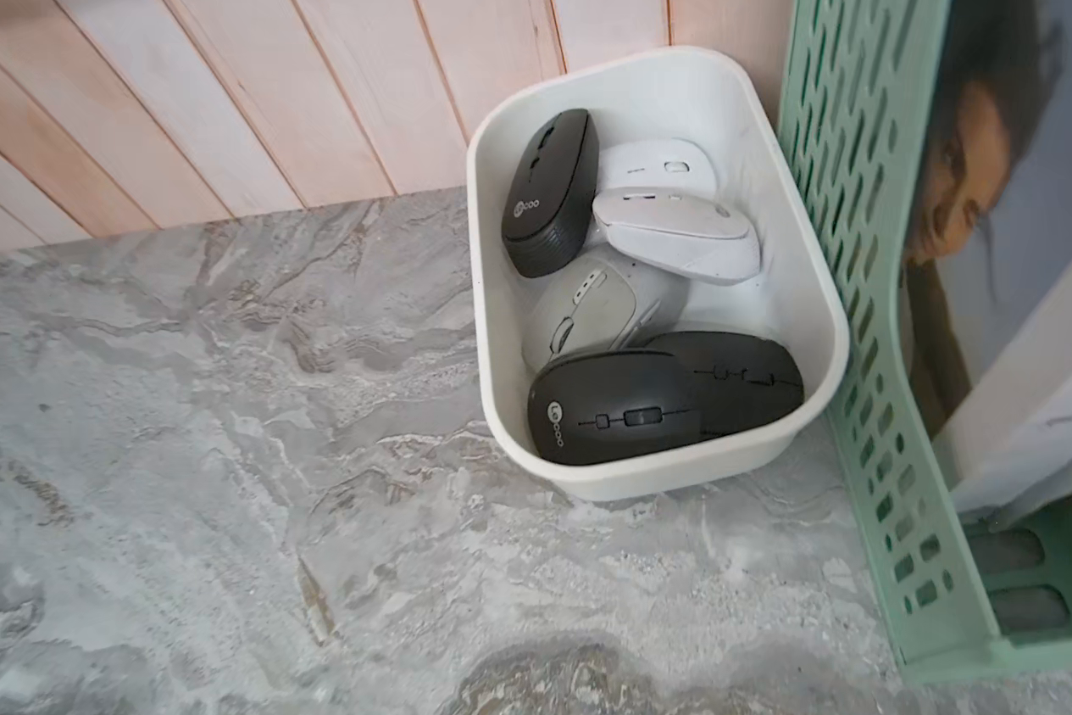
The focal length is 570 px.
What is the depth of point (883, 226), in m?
0.206
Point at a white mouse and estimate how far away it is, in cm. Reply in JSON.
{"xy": [672, 230], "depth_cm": 30.1}
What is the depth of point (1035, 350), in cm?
15.1
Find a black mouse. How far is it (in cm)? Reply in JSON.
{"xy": [746, 375], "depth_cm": 29.0}
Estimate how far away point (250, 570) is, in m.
0.328
